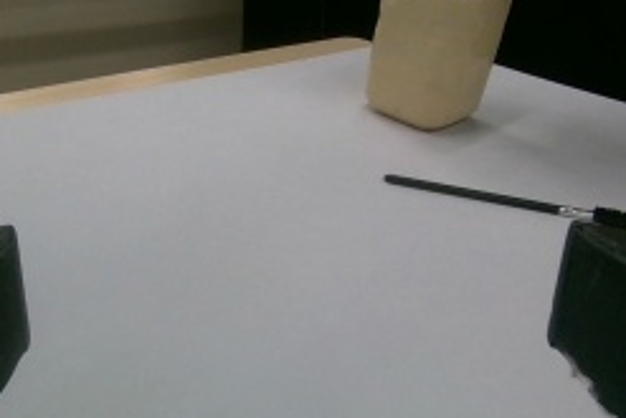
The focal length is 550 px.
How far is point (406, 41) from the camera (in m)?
0.438
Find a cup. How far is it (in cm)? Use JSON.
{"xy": [439, 26], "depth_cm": 41.7}
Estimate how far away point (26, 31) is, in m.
1.506
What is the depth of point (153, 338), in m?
0.244
